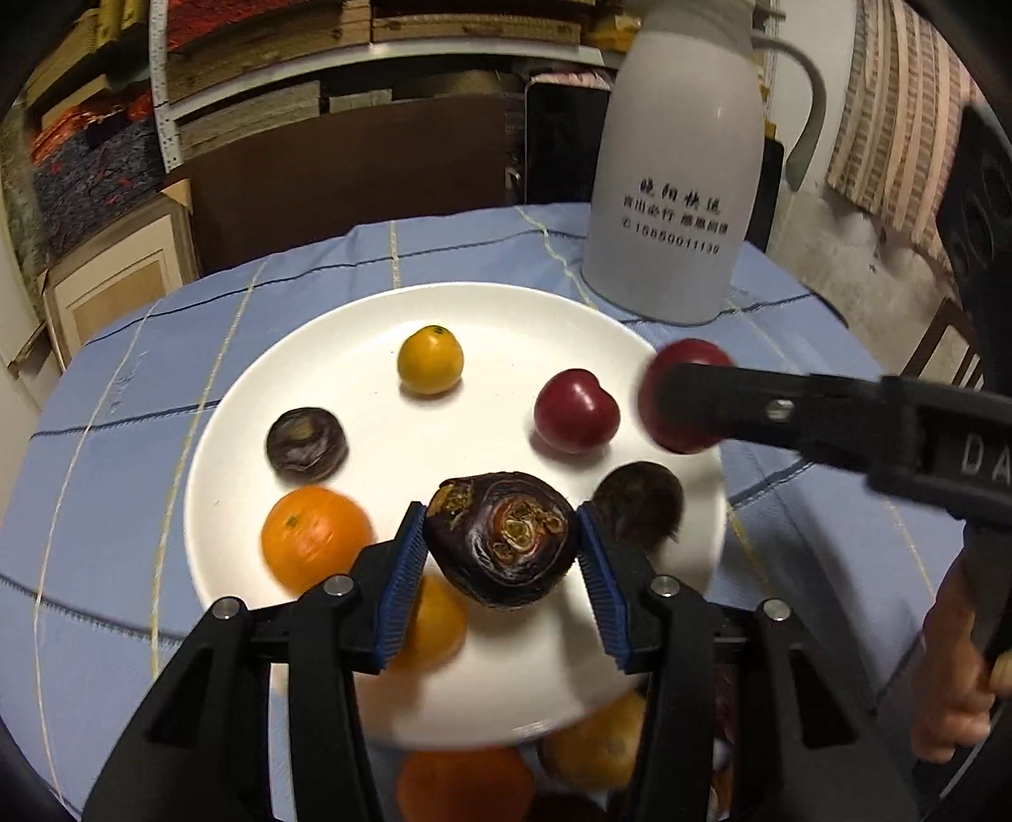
Estimate the camera-relative 3D coordinates of the yellow citrus. Units: m. Axes: x forward, y right, z down. Answer: (0.198, -0.036, -0.029)
Using the camera axes x forward, y right, z down, what are the x, y, z coordinates of the thermos in m? Answer: (0.201, 0.125, -0.175)
